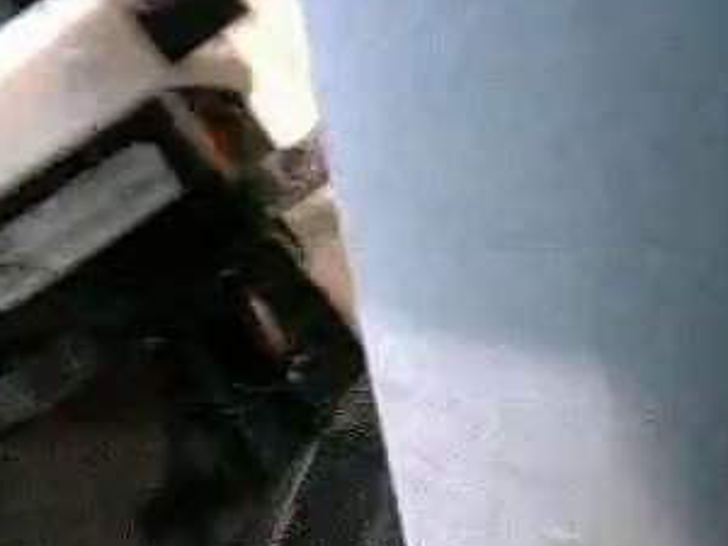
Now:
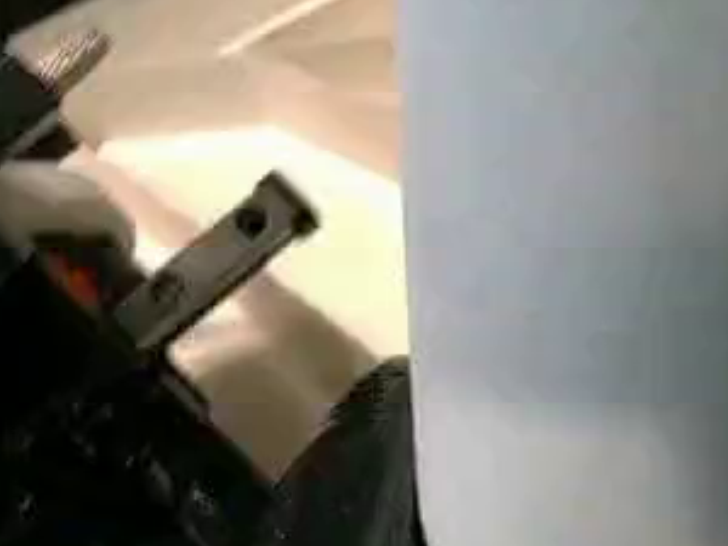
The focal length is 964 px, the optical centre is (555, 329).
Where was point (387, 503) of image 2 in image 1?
on the gripper
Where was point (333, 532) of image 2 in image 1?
on the gripper
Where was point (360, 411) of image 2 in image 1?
on the gripper
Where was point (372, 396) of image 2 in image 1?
on the gripper
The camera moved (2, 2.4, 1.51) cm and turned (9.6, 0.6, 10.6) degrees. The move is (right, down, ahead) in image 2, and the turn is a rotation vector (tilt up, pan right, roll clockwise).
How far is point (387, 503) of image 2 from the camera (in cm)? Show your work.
Match in image 1: it moves with the camera, so can't triangulate
Depth ≈ 7.3 cm
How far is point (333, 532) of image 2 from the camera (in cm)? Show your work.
Match in image 1: it moves with the camera, so can't triangulate
Depth ≈ 7.0 cm
